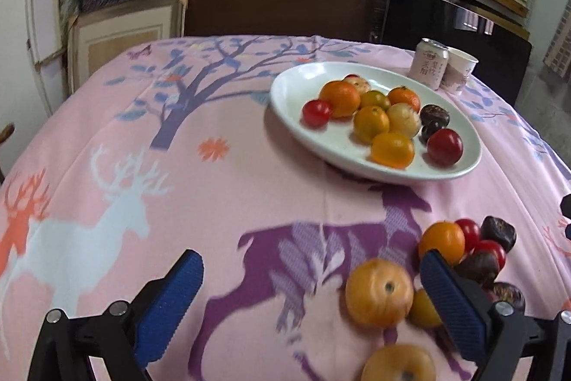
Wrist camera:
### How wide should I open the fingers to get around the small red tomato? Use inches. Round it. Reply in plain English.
It's about 1 inch across.

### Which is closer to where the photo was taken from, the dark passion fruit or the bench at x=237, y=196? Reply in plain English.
Pretty sure it's the bench.

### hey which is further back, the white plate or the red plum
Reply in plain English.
The more distant is the white plate.

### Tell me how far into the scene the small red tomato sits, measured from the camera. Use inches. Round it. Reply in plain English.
Roughly 10 inches from the viewpoint.

